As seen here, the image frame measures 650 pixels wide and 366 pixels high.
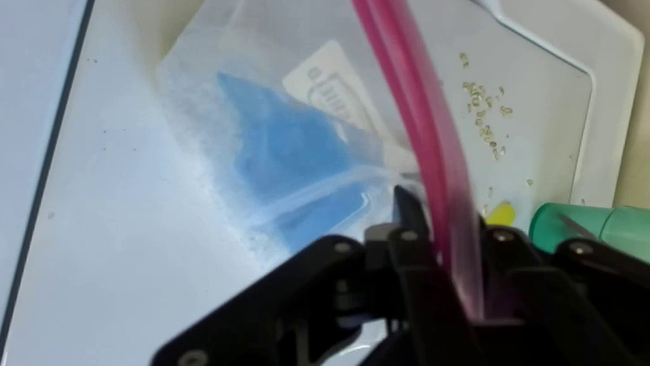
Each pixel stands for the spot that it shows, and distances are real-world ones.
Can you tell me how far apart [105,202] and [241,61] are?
0.424ft

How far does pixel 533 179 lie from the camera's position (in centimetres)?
49.4

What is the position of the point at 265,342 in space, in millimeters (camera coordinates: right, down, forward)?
(-11, 30, 90)

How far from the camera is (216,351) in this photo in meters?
0.09

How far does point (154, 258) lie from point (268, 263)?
8.0 cm

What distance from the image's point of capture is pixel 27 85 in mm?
278

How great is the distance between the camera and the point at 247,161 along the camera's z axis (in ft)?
1.09

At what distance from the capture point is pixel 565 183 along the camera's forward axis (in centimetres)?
52.4

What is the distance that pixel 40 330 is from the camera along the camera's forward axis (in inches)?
11.61

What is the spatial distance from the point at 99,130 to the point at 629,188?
0.62 meters

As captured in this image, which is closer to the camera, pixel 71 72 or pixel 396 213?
pixel 396 213

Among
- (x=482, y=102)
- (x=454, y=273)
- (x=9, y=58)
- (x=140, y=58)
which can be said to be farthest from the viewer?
(x=482, y=102)

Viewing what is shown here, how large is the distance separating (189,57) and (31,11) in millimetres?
90

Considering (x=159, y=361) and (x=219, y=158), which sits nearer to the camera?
(x=159, y=361)

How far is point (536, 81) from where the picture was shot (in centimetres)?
48.1

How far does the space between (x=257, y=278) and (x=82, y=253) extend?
118 millimetres

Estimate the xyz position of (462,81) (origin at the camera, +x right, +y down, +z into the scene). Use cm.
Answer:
(12.9, -9.5, 43.2)

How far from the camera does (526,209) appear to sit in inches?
19.49

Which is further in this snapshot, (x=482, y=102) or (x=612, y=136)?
(x=612, y=136)

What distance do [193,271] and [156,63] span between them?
14.3cm

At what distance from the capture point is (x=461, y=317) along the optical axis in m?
0.09

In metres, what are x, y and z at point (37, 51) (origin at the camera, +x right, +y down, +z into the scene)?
(-0.168, -0.078, 0.279)

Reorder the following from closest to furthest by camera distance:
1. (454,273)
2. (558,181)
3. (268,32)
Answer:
(454,273) < (268,32) < (558,181)
